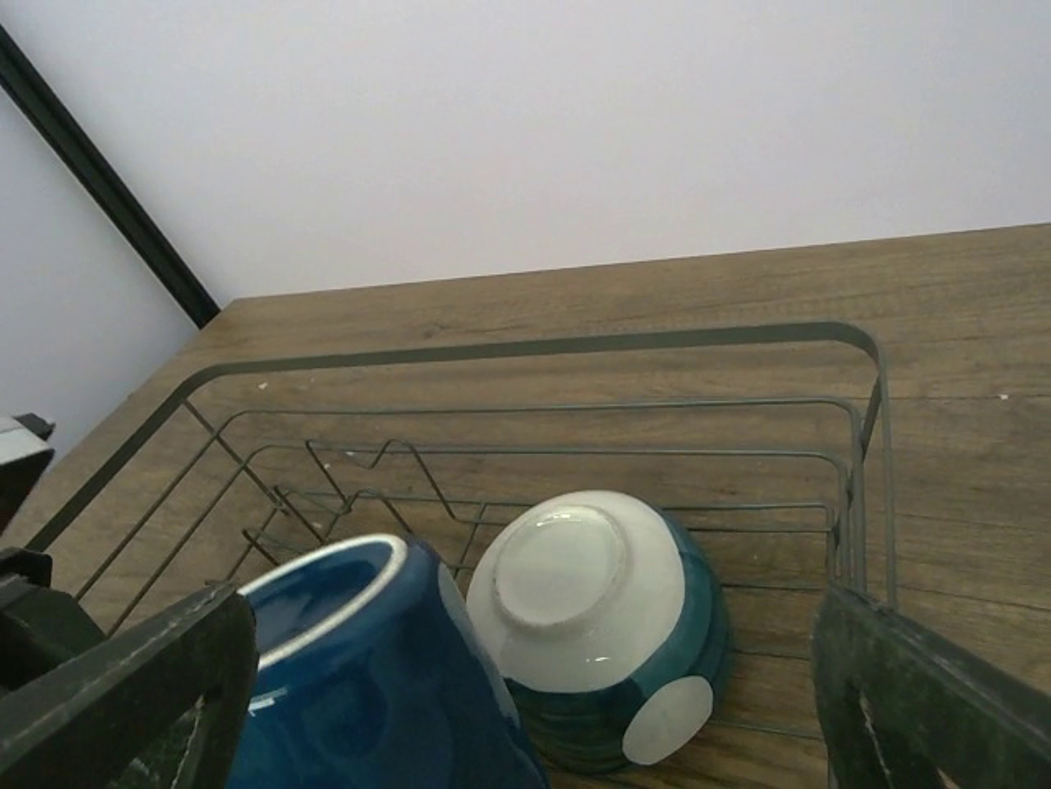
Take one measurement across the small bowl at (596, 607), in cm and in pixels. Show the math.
Real size ~ 10.7 cm
Opposite edges: (543, 503), (672, 752)
Apparent size = sqrt((672 - 543)**2 + (752 - 503)**2) = 280 px
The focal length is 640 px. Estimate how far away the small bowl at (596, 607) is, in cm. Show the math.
Distance from the camera = focal length * real size / apparent size = 640 * 10.7 / 280 = 24.5 cm
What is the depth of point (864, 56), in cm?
39.7
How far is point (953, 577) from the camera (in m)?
0.28
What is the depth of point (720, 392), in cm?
41.1
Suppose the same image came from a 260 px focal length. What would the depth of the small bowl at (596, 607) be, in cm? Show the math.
Distance from the camera = focal length * real size / apparent size = 260 * 10.7 / 280 = 9.9 cm
